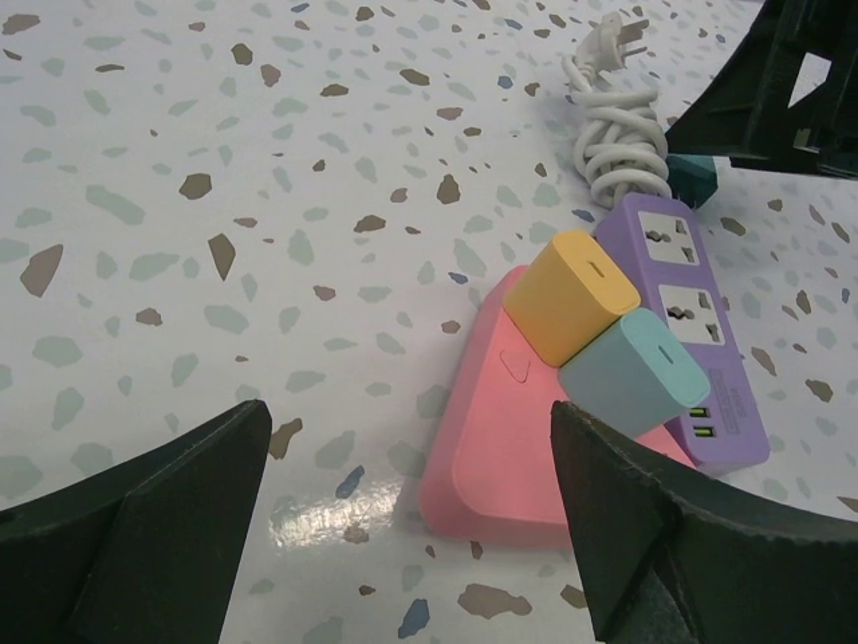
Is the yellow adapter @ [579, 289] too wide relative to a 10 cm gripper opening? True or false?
false
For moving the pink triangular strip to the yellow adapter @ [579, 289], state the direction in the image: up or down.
up
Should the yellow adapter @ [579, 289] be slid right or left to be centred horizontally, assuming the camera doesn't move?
left
